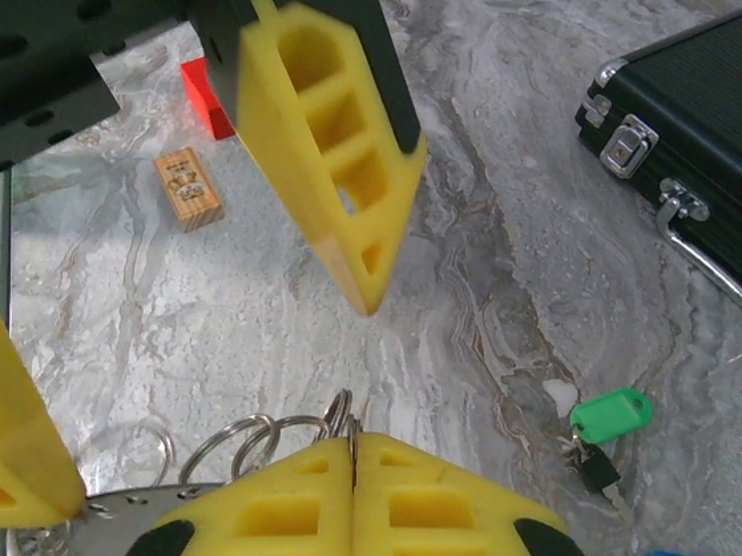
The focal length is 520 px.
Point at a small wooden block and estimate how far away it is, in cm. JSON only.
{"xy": [188, 185], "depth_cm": 34.8}
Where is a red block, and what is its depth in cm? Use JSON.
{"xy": [193, 72], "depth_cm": 38.5}
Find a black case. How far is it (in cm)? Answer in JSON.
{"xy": [674, 113], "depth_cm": 32.2}
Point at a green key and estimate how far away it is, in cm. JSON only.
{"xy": [616, 413], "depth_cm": 28.3}
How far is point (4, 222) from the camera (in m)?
0.341
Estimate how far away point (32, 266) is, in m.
0.325
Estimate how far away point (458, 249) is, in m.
0.343
